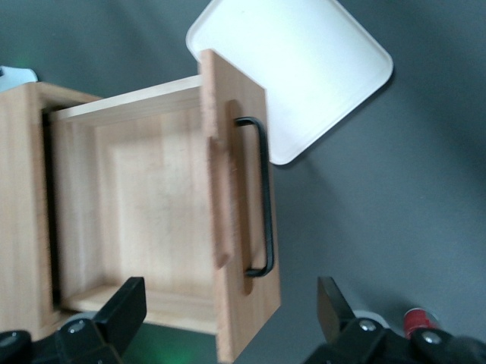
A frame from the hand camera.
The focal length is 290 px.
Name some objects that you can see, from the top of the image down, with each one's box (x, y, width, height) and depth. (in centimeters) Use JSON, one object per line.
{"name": "white plastic object", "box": [186, 0, 207, 165], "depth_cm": 53.2}
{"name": "wooden drawer box", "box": [49, 51, 231, 311], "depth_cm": 43.3}
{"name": "white plastic object", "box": [0, 66, 38, 26], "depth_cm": 90.9}
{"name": "wooden drawer box", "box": [0, 83, 98, 257], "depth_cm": 37.3}
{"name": "red cylindrical object", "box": [403, 308, 37, 31], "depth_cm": 44.3}

